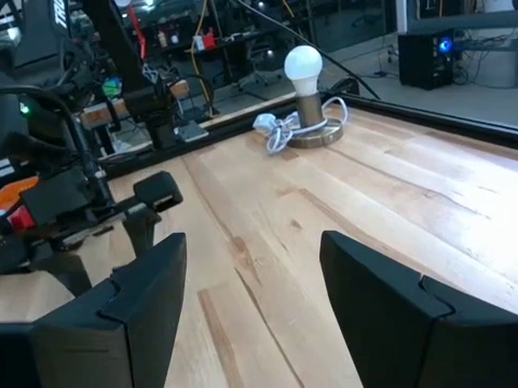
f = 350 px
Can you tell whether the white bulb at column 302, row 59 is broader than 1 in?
yes
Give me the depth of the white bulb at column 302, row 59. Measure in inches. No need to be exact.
23 in
